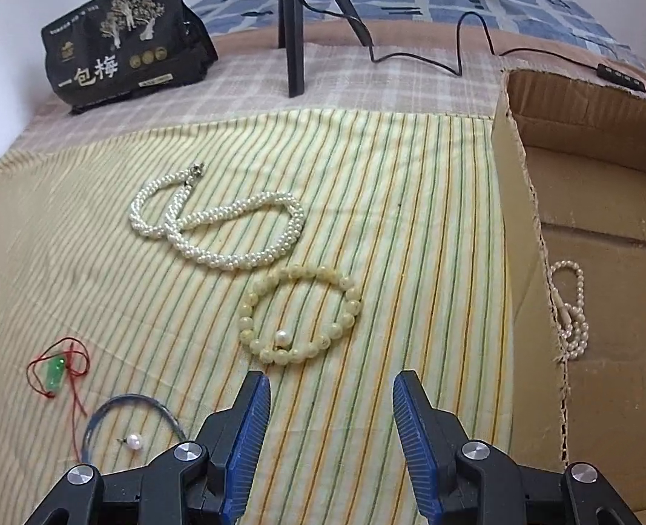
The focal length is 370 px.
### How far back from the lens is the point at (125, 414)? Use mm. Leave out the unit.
168

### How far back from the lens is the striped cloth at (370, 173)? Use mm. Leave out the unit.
241

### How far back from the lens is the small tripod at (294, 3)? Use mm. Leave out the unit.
292

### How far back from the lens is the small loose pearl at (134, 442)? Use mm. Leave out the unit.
155

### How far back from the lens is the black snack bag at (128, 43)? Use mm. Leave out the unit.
349

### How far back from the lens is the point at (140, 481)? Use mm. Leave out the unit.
66

